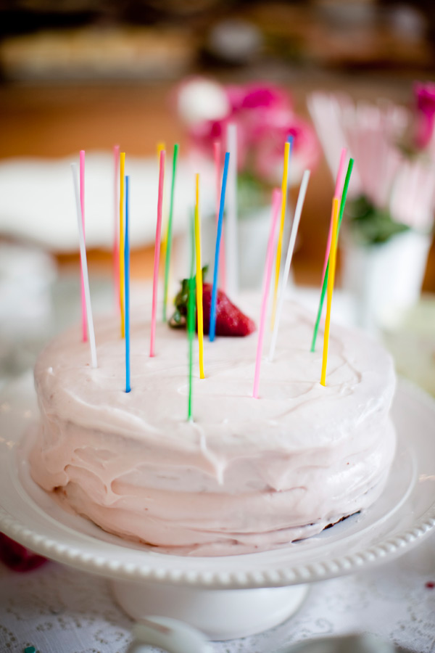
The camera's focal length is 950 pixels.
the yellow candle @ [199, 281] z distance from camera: 572mm
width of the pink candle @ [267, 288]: 3mm
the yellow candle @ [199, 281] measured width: 3mm
